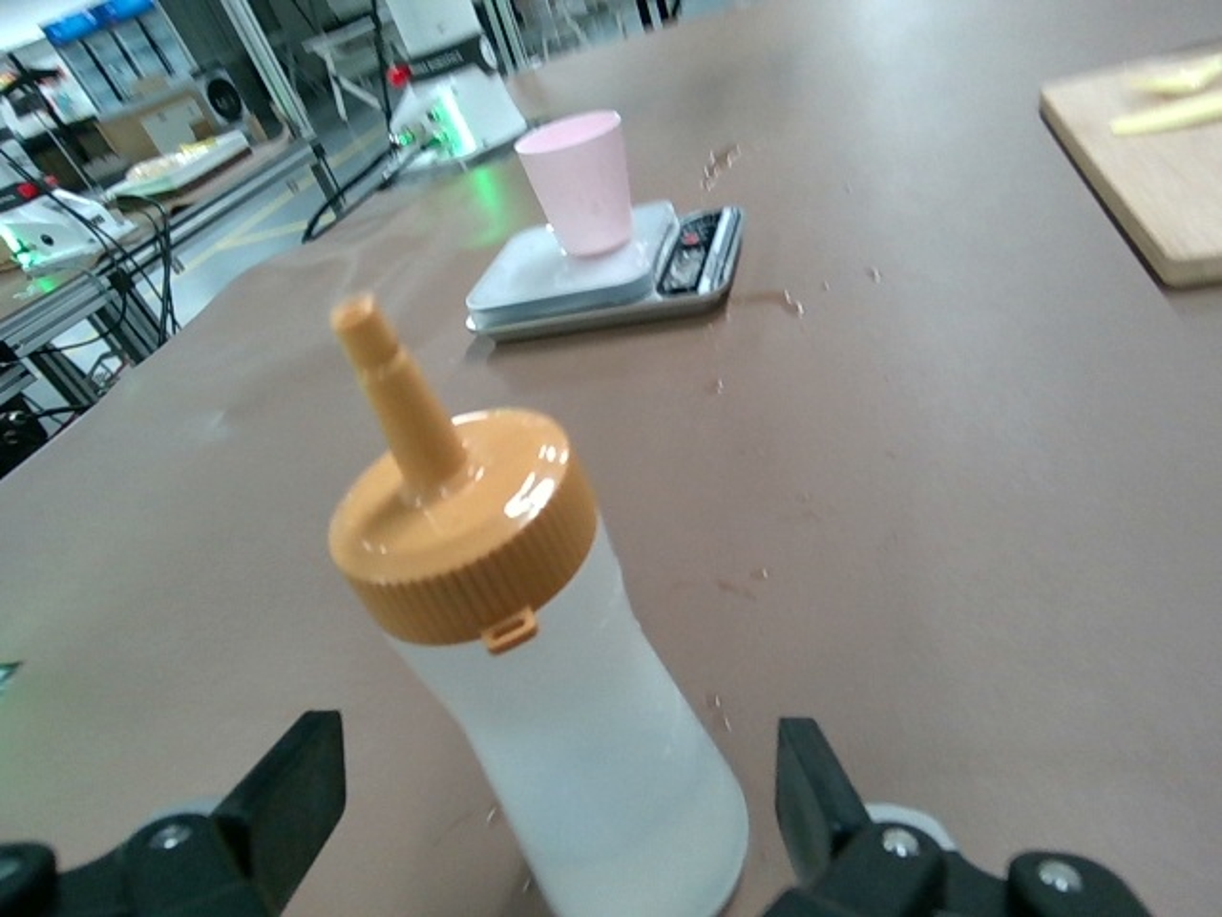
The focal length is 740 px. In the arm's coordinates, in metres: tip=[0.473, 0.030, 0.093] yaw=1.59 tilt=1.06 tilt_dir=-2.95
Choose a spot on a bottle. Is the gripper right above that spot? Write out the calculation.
Bottle: at (468, 539)
Going straight down, the gripper lands at: (566, 730)
Error right in the image ≈ 0.003 m
Error up in the image ≈ 0.000 m
Image right, in the arm's axes = (cos(yaw), sin(yaw)) = (cos(1.59), sin(1.59)) = (-0.019, 1.000)
Image up, in the arm's axes = (-sin(yaw), cos(yaw)) = (-1.000, -0.019)
Move = error right × image right + error up × image up = 0.003 × (-0.019, 1.000) + 0.000 × (-1.000, -0.019) = (0.000, 0.003) m
Target = tip + move = (0.473, 0.030) + (0.000, 0.003) = (0.473, 0.033) m
Length of the move = √(0.000² + 0.003²) = 0.003 m
Lined up (within 0.02 m)? 0.003 < 0.02, so yes
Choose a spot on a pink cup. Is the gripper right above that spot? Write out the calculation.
Pink cup: at (575, 161)
Going straight down, the gripper lands at: (566, 730)
Error right in the image ≈ -0.010 m
Error up in the image ≈ 0.422 m
Image right, in the arm's axes = (cos(yaw), sin(yaw)) = (cos(1.59), sin(1.59)) = (-0.019, 1.000)
Image up, in the arm's axes = (-sin(yaw), cos(yaw)) = (-1.000, -0.019)
Move = error right × image right + error up × image up = -0.010 × (-0.019, 1.000) + 0.422 × (-1.000, -0.019) = (-0.422, -0.018) m
Target = tip + move = (0.473, 0.030) + (-0.422, -0.018) = (0.051, 0.012) m
Length of the move = √((-0.422)² + (-0.018)²) = 0.422 m
Lined up (within 0.02 m)? 0.422 ≥ 0.02, so no
